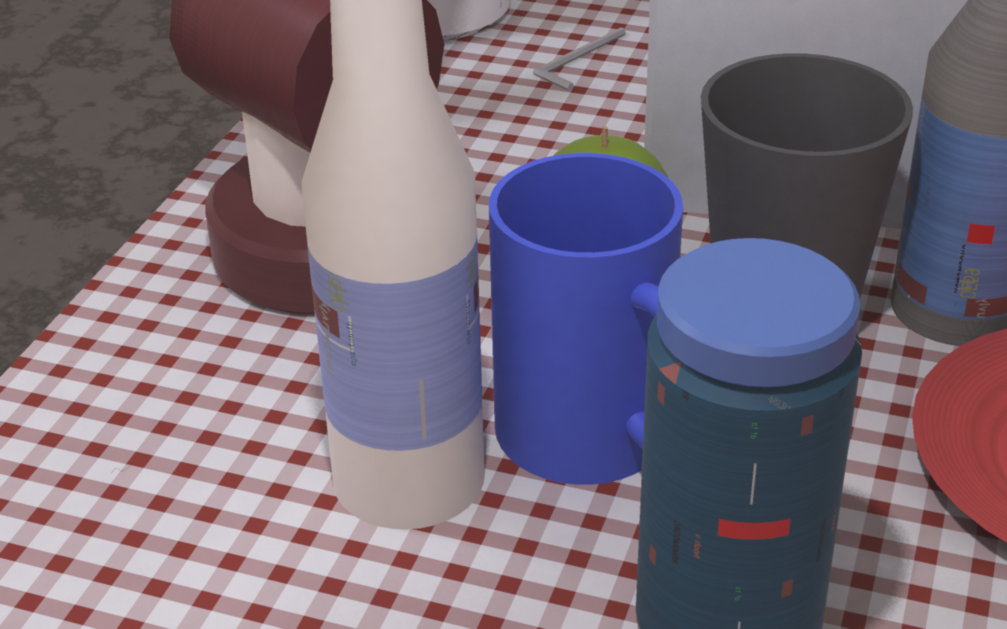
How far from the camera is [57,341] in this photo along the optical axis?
71.7 cm

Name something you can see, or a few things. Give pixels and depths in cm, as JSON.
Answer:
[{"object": "jar", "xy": [745, 437], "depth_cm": 48.2}, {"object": "hex key", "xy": [572, 57], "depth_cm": 92.0}]

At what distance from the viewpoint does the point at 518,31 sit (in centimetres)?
95.3

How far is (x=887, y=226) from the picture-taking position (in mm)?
779

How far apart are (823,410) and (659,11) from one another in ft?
0.988

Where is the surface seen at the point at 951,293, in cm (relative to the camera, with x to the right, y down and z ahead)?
(19.1, -0.9, 68.9)

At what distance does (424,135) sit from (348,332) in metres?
0.079

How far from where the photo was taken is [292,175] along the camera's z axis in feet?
2.328

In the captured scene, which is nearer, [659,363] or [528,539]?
[659,363]

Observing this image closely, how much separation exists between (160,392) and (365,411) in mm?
139

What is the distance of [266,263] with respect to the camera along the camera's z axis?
2.341ft

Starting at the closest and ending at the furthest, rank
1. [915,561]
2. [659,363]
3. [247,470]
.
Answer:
[659,363] < [915,561] < [247,470]

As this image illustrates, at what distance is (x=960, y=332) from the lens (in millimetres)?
699

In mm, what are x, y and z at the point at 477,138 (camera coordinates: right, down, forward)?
(-14, -93, 854)

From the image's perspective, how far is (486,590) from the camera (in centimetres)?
59.1

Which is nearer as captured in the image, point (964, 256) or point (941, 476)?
point (941, 476)

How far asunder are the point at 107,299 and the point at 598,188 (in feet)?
0.812

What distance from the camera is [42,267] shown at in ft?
7.814
